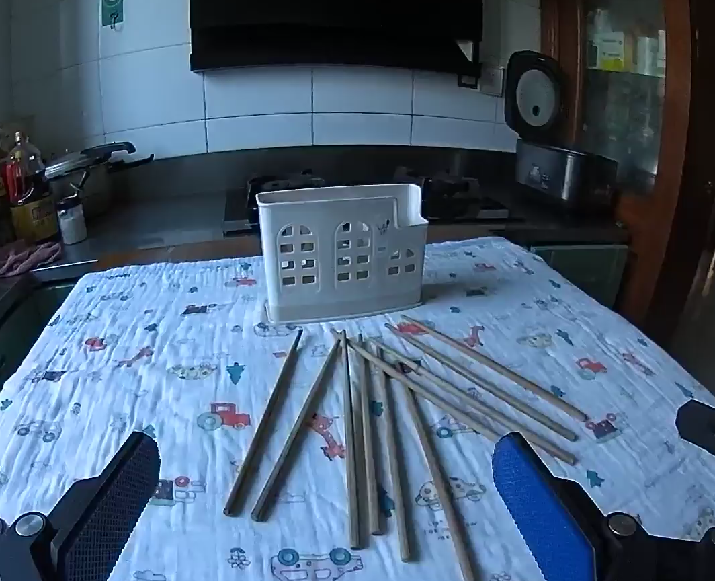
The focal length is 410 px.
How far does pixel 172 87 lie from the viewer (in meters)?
1.05

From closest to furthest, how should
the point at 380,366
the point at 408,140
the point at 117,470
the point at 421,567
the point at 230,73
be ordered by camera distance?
the point at 117,470, the point at 421,567, the point at 380,366, the point at 230,73, the point at 408,140

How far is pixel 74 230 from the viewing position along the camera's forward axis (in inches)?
31.05

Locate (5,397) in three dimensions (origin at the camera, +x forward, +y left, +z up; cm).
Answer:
(30.7, 36.8, -10.5)

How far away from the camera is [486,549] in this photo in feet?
0.72

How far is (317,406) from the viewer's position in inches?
13.64

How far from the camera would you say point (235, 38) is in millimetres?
990

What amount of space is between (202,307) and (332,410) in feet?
0.84

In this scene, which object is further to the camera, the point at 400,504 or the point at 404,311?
the point at 404,311

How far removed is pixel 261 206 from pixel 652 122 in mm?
1230

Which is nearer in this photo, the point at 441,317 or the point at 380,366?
the point at 380,366

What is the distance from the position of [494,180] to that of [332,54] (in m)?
0.73

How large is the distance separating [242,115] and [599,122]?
1183mm

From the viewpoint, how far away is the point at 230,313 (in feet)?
1.61

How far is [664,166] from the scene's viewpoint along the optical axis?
902 mm

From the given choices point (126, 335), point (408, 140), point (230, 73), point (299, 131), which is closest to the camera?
point (126, 335)

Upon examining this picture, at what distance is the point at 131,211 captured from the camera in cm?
101.8

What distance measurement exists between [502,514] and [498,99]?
143.0 centimetres

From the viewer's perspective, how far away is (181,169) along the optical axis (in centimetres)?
113.8

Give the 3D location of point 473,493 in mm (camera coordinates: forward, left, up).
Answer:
(261, -85, -142)

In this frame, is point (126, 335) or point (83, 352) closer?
point (83, 352)

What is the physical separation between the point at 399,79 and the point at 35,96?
117.6 cm

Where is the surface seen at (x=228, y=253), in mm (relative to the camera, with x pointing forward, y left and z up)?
(686, 219, 65)
